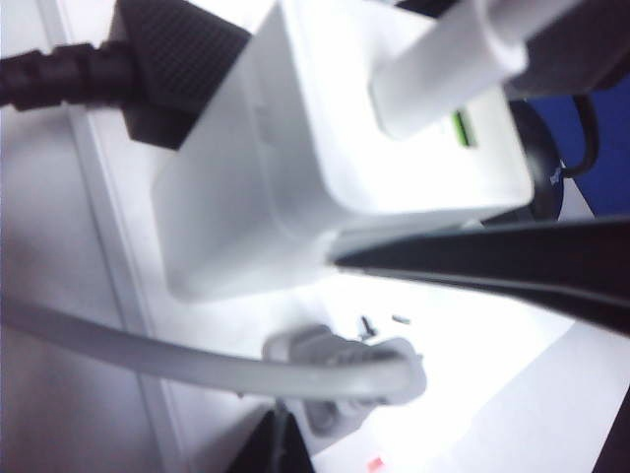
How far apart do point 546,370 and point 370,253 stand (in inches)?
9.66

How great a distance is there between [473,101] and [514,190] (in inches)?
0.56

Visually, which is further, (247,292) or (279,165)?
(247,292)

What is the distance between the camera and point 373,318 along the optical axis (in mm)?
129

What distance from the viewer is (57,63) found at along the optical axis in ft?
0.268

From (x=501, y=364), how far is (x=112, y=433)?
0.141m

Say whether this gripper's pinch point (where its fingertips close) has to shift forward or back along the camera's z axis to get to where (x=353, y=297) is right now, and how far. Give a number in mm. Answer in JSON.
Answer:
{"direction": "forward", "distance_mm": 31}

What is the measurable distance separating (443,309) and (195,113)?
4.12 inches

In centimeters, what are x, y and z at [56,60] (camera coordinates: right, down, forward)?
(-4.9, -3.2, 8.2)

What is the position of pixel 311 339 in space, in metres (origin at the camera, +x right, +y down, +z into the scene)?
(-0.003, 0.023, 0.103)

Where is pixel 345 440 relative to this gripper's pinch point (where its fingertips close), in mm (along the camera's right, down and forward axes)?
(15, 13, 17)

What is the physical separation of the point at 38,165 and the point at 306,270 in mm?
69

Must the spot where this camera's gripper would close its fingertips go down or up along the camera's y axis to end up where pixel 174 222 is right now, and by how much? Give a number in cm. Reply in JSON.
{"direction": "up", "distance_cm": 4.1}

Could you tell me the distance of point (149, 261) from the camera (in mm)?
95

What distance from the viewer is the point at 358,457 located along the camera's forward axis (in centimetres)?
11.3

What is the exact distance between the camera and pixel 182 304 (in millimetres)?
96

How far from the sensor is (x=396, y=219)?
0.056 m

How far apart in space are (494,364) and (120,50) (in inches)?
6.26

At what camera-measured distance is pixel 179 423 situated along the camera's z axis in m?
0.088

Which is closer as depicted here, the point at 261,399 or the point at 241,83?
the point at 241,83

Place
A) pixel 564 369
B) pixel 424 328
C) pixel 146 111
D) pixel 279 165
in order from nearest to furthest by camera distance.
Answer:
pixel 279 165, pixel 146 111, pixel 424 328, pixel 564 369

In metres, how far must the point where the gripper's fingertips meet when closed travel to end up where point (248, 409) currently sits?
0.007

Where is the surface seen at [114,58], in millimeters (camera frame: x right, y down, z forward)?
(-39, -33, 83)

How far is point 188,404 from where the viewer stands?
9.0 cm

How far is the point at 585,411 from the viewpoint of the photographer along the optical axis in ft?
0.935

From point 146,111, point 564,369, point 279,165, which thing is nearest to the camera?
point 279,165

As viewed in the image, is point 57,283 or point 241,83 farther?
point 57,283
